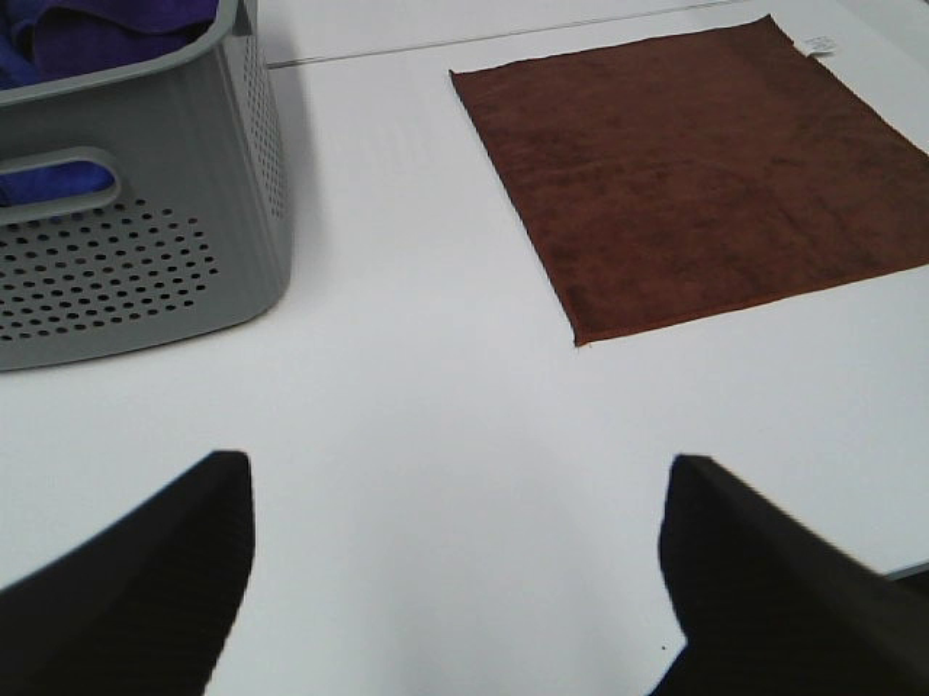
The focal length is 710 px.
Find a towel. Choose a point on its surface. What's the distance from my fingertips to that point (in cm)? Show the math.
Where the fingertips would meet: at (461, 504), depth ≈ 12.1 cm
Towel: at (696, 176), depth ≈ 56.5 cm
Forward = object depth - fingertip depth = 56.5 - 12.1 = 44.4 cm
Right of the fingertips ≈ 18.4 cm
Down from the fingertips ≈ -14.2 cm
Straight-line distance = sqrt(forward^2 + right^2 + down^2) = sqrt(44.4^2 + 18.4^2 + (-14.2)^2) = 50.1 cm
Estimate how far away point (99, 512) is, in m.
0.390
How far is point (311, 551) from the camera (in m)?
0.373
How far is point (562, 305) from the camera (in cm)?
48.0
